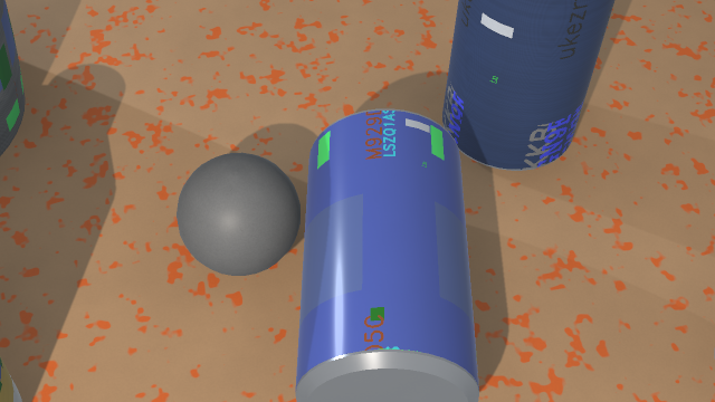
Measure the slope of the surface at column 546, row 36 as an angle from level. ~90°.
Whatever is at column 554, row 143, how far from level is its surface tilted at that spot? ~90°.
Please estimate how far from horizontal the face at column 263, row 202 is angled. ~37°.
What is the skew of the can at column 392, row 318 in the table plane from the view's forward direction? ~2°.
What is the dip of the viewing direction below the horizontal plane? ~51°.
